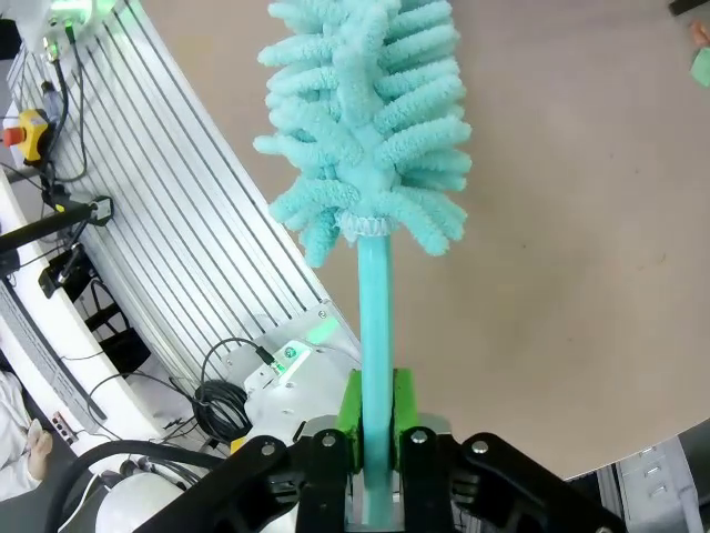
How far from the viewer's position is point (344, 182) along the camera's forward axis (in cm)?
10.3

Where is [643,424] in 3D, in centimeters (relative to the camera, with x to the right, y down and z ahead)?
(30.8, 15.6, 32.4)

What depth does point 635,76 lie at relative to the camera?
22.1cm

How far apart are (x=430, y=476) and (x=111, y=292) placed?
0.767 metres

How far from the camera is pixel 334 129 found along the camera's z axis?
0.098 metres

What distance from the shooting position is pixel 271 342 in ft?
1.940

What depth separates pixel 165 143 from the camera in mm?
522

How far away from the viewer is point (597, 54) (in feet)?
0.741

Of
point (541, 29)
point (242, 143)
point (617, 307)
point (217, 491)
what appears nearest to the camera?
point (217, 491)

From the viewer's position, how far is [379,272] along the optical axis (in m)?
0.111

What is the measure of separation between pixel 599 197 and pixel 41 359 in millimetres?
1033

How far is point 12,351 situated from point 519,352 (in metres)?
1.185

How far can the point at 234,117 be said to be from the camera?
33.3cm

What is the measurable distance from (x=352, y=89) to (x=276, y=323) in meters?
0.509

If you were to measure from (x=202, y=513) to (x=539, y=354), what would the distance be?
32.7 centimetres

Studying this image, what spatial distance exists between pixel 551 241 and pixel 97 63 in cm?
70.7

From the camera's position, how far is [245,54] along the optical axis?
12.08 inches

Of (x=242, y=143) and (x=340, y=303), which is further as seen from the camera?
(x=340, y=303)

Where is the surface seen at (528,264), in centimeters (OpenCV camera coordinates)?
(14.4, -1.0, 30.6)

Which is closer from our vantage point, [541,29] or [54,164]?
[541,29]

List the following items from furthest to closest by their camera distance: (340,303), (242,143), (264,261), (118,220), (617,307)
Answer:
(118,220) → (264,261) → (340,303) → (242,143) → (617,307)

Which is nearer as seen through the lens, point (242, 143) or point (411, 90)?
point (411, 90)

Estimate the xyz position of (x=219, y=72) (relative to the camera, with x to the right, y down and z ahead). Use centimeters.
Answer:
(-12.3, -18.7, 32.0)
